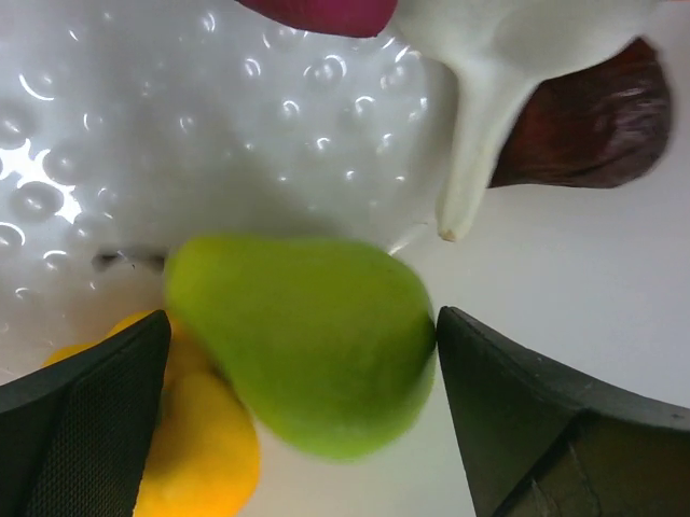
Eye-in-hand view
the green pear near x=306, y=309 - width	6.8 cm
viewer distance to the green pear near x=306, y=309	13.0 cm
